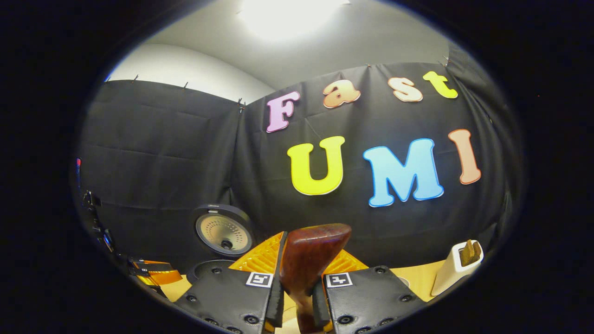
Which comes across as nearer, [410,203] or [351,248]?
[410,203]

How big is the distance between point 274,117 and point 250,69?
1.671 meters

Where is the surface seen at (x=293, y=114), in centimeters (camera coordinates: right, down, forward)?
(-3.5, -41.3, 90.3)

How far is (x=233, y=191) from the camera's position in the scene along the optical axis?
100.9 centimetres

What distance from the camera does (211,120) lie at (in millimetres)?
1028

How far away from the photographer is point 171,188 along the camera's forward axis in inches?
29.03

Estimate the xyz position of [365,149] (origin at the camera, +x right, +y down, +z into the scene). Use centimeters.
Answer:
(31.0, -11.4, 63.7)

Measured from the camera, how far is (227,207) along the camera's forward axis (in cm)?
40.3

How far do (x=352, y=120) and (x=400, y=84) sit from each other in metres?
0.450

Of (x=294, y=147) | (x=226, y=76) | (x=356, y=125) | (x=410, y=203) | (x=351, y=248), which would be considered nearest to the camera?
(x=410, y=203)

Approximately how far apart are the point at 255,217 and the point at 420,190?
946mm

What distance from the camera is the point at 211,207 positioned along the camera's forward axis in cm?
37.2

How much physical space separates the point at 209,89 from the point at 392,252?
7.378 feet

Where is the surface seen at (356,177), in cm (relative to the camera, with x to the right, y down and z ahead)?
(26.0, 3.7, 63.8)

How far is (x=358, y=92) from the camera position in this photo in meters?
0.694

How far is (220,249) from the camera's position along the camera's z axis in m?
0.402

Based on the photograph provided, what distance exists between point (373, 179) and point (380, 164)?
8.1 centimetres

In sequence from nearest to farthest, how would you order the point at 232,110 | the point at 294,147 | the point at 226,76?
1. the point at 294,147
2. the point at 232,110
3. the point at 226,76

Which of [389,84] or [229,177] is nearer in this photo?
[389,84]

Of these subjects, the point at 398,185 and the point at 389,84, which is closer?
the point at 398,185

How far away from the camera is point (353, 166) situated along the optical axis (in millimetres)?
653

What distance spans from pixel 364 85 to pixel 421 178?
659 millimetres

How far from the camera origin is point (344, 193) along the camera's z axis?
0.653 meters
